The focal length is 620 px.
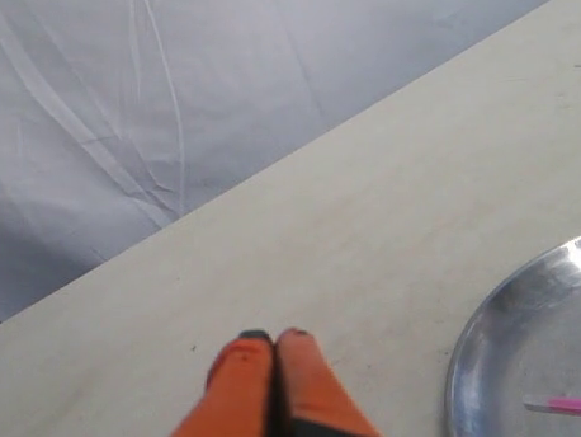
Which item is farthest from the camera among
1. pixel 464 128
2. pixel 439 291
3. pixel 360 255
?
pixel 464 128

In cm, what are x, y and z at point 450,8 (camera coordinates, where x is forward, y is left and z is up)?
(88.5, -22.5, 29.5)

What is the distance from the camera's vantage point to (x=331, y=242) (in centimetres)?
54.2

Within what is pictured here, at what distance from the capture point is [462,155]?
1.900 ft

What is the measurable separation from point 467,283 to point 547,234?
2.67 inches

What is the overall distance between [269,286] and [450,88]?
1.120 ft

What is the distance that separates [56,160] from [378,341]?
20.29 inches

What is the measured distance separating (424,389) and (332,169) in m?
0.323

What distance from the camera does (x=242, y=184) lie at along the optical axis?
71.5 cm

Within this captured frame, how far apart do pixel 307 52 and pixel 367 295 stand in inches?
18.22

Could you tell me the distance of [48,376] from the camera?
539 millimetres

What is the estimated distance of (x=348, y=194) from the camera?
0.600 metres

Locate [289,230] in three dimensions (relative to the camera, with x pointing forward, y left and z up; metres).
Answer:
(0.587, 0.001, -0.011)

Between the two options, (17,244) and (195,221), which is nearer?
(195,221)

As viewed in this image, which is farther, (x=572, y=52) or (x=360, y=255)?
(x=572, y=52)

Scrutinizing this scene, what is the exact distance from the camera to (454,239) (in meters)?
0.480

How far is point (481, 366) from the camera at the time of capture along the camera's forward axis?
1.165ft

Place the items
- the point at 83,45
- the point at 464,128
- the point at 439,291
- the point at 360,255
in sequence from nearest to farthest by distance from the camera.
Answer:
1. the point at 439,291
2. the point at 360,255
3. the point at 464,128
4. the point at 83,45

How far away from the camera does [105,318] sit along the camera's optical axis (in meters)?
0.584

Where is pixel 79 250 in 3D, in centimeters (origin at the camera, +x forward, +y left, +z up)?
(82.4, 28.1, -4.3)

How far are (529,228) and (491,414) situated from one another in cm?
17.1

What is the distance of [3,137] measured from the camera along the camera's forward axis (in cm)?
73.2
